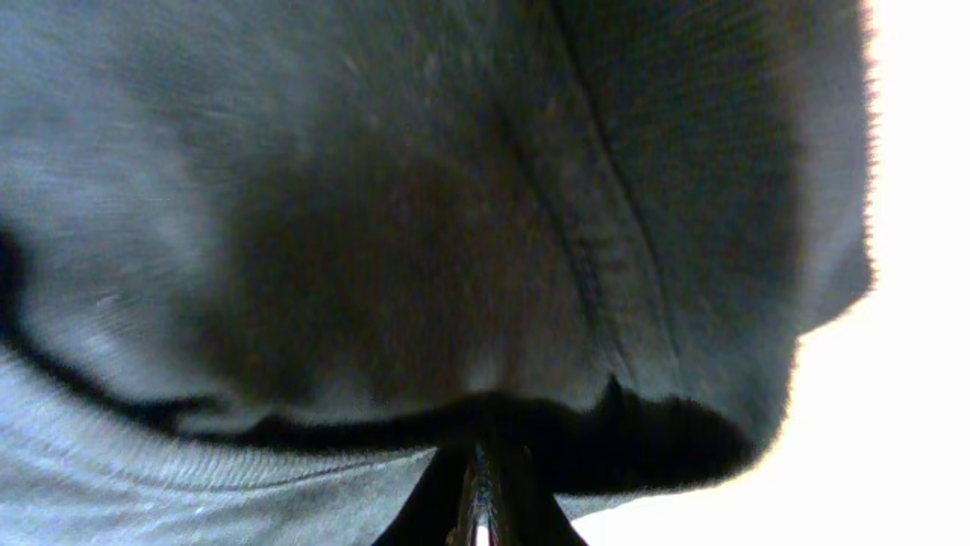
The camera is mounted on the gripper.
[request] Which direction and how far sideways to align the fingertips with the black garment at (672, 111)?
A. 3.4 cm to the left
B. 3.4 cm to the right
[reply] B
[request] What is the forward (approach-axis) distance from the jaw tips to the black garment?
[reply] 2.0 cm.
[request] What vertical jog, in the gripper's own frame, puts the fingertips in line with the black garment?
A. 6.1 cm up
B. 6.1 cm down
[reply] A
